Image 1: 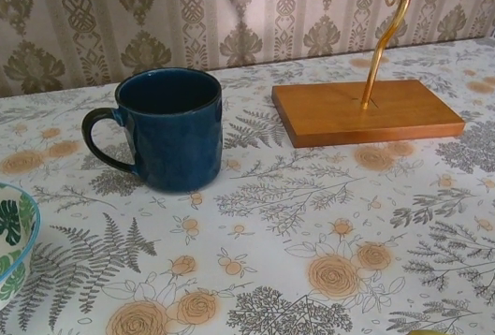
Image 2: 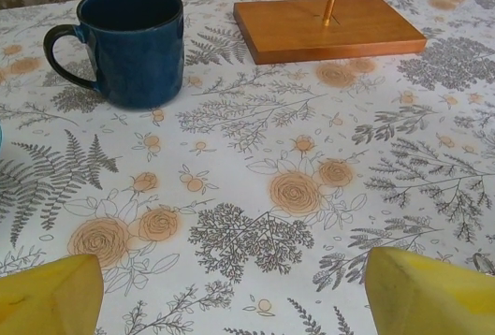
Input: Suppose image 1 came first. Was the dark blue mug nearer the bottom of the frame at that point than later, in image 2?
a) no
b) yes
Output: b)
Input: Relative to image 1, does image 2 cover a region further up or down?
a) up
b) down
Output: b)
